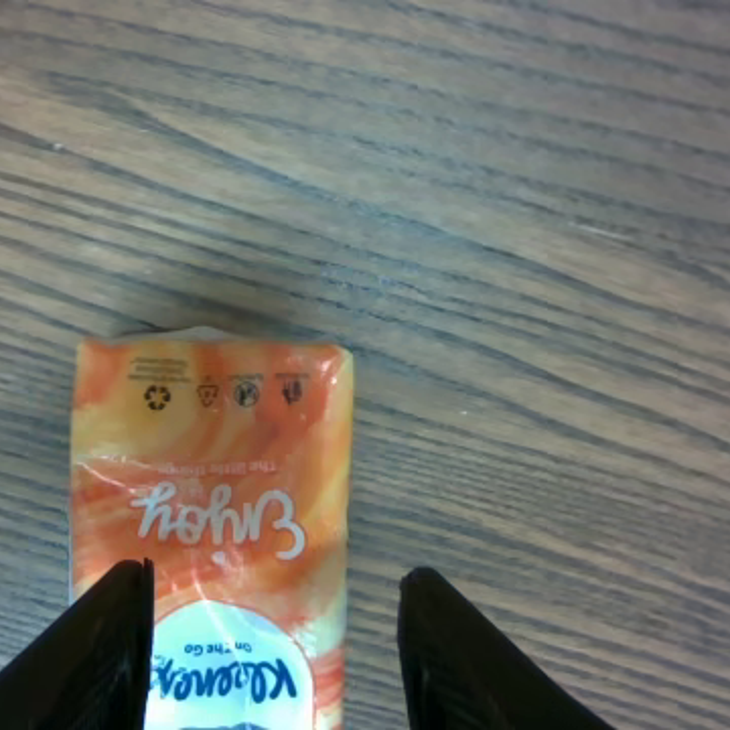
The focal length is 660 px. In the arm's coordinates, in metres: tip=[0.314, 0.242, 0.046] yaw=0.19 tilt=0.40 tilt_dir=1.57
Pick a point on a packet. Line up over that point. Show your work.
Packet: at (209, 414)
Spot straight below the gripper: (272, 558)
Gap right in the image ≈ -0.011 m
Gap up in the image ≈ 0.026 m
Image right, in the arm's axes = (cos(yaw), sin(yaw)) = (cos(0.19), sin(0.19)) = (0.982, 0.189)
Image up, in the arm's axes = (-sin(yaw), cos(yaw)) = (-0.189, 0.982)
Move = gap right × image right + gap up × image up = -0.011 × (0.982, 0.189) + 0.026 × (-0.189, 0.982) = (-0.016, 0.023) m
New position = tip + move = (0.314, 0.242) + (-0.016, 0.023) = (0.298, 0.265) m
Length of the move = √((-0.016)² + 0.023²) = 0.028 m
Lined up before the move (within 0.02 m)? 0.028 ≥ 0.02, so no
